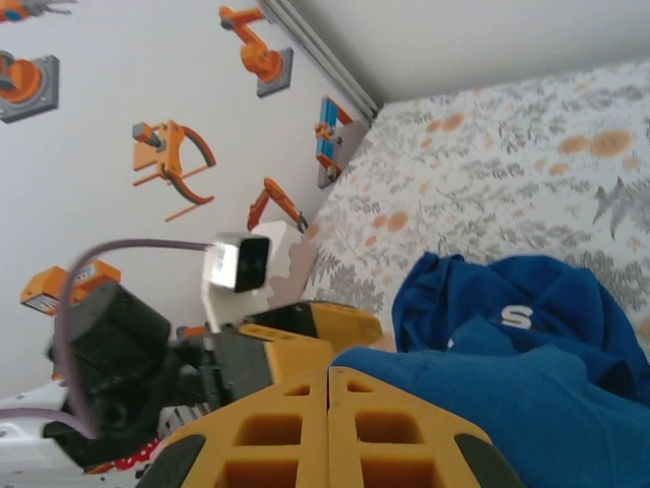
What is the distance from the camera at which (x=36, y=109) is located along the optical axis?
2.005ft

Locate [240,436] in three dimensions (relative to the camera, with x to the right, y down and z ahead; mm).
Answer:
(-15, 33, 68)

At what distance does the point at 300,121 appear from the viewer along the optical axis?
0.86 m

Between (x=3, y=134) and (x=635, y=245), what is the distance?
828mm

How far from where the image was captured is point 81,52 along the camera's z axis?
630 mm

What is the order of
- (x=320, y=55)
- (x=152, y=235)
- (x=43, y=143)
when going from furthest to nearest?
(x=320, y=55) → (x=152, y=235) → (x=43, y=143)

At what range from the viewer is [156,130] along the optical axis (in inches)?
27.93

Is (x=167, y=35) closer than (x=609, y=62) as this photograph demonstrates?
No

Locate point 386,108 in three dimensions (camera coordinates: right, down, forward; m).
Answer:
(0.131, -0.291, 0.864)

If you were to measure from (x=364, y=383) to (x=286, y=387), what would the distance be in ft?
0.05

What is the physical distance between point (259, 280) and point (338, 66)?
2.286ft

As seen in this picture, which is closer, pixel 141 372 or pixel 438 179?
pixel 141 372

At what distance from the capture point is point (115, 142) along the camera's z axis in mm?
677

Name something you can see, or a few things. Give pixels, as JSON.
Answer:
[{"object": "t-shirt", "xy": [528, 386]}]

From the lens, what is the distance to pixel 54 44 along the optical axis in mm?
610

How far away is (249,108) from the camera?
0.79 m

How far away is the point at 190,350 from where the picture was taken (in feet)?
1.03

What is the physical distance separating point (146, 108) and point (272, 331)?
1.976 feet
